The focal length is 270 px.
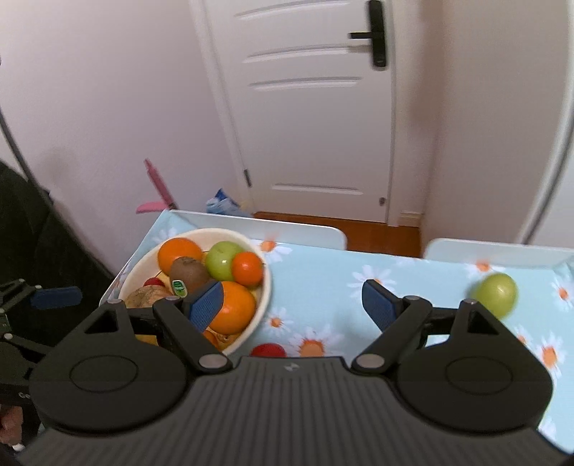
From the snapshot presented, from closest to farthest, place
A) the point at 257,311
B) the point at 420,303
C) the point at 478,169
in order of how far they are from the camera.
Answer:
the point at 420,303, the point at 257,311, the point at 478,169

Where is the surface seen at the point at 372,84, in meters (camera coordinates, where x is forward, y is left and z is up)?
(0.929, -0.324, 0.547)

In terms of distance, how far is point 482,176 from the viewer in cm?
48.9

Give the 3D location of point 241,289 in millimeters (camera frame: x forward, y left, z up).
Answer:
(264, 50, -68)

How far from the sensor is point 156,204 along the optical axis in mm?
564

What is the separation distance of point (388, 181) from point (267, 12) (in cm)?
94.3

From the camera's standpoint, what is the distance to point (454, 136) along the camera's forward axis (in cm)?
71.9

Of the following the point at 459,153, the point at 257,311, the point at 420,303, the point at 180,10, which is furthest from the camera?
the point at 180,10

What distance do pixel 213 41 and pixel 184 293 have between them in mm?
1155

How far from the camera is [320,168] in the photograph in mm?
1284

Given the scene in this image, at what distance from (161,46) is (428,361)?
1.147 metres

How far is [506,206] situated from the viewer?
365 mm

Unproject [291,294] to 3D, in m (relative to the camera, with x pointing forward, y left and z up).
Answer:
(0.301, -0.001, -0.084)

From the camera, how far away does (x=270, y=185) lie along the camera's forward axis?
146.0cm

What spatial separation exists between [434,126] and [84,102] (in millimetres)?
1281

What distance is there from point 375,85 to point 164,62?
0.840 metres

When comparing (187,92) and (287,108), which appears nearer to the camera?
(187,92)

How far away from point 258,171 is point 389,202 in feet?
2.315

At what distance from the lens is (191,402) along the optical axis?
4.2 cm

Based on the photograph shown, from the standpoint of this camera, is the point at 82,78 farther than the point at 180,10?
No

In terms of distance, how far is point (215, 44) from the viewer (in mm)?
971

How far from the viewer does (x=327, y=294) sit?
294 millimetres

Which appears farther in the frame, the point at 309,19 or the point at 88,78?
the point at 309,19
